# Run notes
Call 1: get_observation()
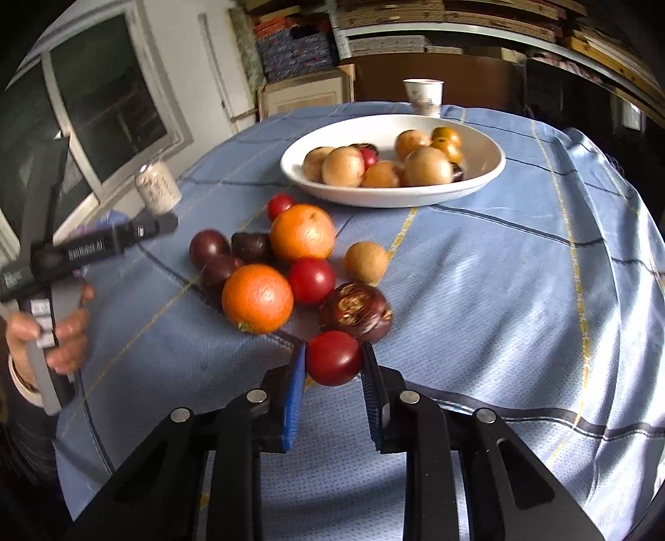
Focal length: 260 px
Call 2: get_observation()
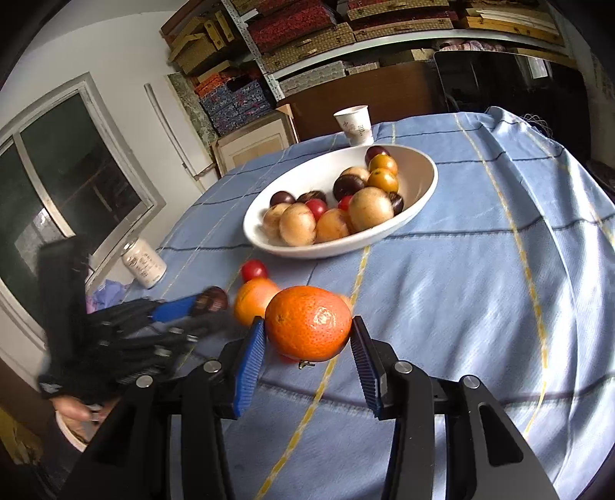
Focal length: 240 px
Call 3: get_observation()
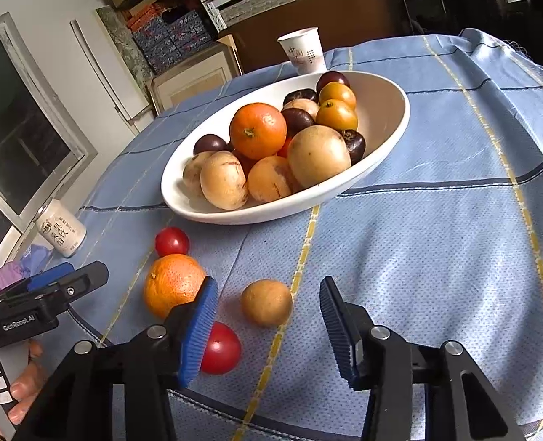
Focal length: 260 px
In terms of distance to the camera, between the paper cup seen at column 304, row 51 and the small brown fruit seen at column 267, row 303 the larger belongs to the paper cup.
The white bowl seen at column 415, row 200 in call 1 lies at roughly 189 millimetres from the camera.
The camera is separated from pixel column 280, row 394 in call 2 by 161 millimetres.
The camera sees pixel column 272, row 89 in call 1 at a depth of 1233 millimetres.
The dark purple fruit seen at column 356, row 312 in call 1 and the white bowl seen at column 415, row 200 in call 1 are 108 millimetres apart.
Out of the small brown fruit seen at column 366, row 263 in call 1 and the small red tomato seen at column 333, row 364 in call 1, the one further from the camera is the small brown fruit.
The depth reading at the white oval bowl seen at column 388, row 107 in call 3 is 209 millimetres.
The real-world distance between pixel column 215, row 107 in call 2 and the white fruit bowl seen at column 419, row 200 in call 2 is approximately 1778 millimetres.
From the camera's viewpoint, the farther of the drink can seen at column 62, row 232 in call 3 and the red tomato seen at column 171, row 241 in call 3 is the drink can.
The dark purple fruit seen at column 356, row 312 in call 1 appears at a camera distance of 142 millimetres.
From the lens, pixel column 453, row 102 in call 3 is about 213 millimetres away.
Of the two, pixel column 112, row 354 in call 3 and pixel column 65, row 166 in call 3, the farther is pixel column 65, row 166 in call 3.
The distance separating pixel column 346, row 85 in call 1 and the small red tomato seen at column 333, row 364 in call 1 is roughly 1422 millimetres.
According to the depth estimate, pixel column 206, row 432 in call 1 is 62 millimetres from the camera.
